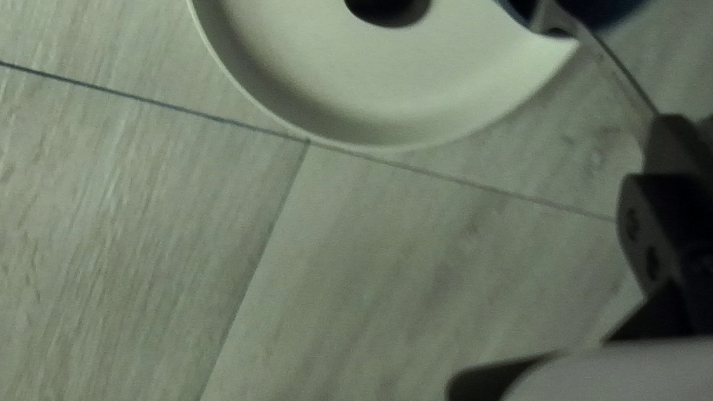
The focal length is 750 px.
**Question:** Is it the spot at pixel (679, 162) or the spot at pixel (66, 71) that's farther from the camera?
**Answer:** The spot at pixel (66, 71)

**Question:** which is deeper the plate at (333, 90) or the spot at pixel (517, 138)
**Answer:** The spot at pixel (517, 138)

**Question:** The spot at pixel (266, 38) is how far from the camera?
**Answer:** 402 mm

